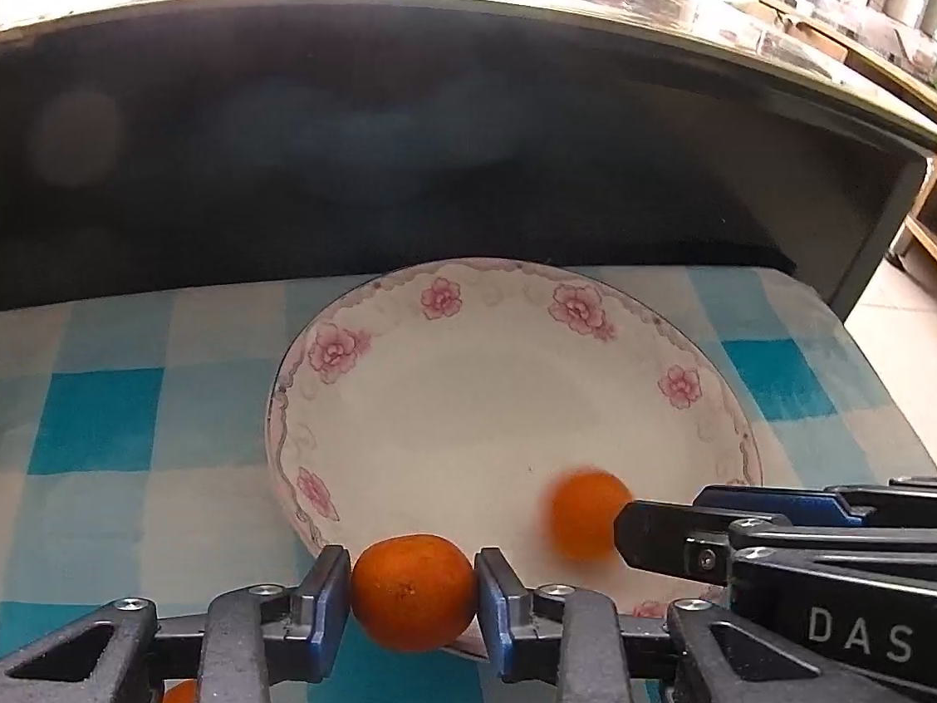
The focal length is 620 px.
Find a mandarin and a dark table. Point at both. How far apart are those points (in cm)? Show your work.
Mandarin: at (414, 591), depth ≈ 13.3 cm
Dark table: at (336, 134), depth ≈ 24.4 cm
Gap in the image plane ≈ 16.3 cm
Depth gap = 24.4 − 13.3 = 11.1 cm
Distance = √(gap in the image plane² + depth gap²) = √(16.3² + 11.1²) = 19.7 cm
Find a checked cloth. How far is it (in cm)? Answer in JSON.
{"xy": [86, 425], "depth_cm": 23.5}
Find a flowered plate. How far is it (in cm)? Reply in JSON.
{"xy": [502, 390], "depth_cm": 25.9}
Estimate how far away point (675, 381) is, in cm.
25.1
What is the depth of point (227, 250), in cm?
28.3
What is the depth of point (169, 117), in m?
0.220
